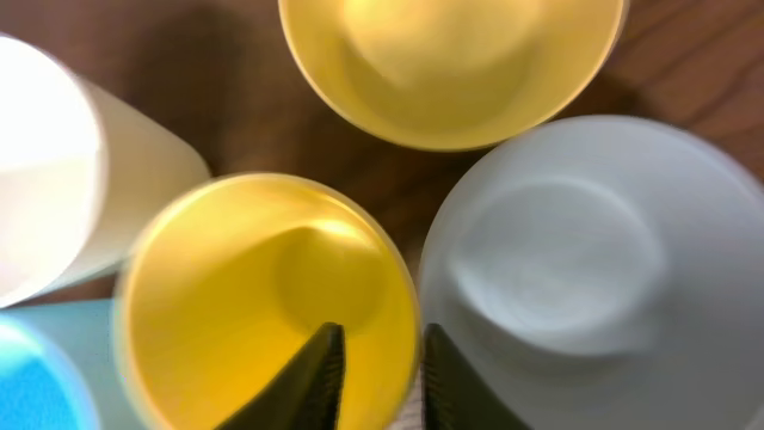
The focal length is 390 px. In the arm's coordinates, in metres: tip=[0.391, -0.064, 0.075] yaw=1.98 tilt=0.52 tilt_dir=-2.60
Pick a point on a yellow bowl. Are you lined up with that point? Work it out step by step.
Yellow bowl: at (447, 73)
Spot straight below the gripper: (392, 306)
Offset right in the image ≈ 0.024 m
Offset up in the image ≈ 0.106 m
Image right, in the arm's axes = (cos(yaw), sin(yaw)) = (cos(1.98), sin(1.98)) = (-0.398, 0.917)
Image up, in the arm's axes = (-sin(yaw), cos(yaw)) = (-0.917, -0.398)
Move = offset right * image right + offset up * image up = 0.024 * (-0.398, 0.917) + 0.106 * (-0.917, -0.398) = (-0.107, -0.020) m
Target = tip + move = (0.391, -0.064) + (-0.107, -0.020) = (0.284, -0.084) m
Distance to move = sqrt((-0.107)^2 + (-0.020)^2) = 0.109 m
Lined up (within 0.02 m)? 0.109 >= 0.02, so no
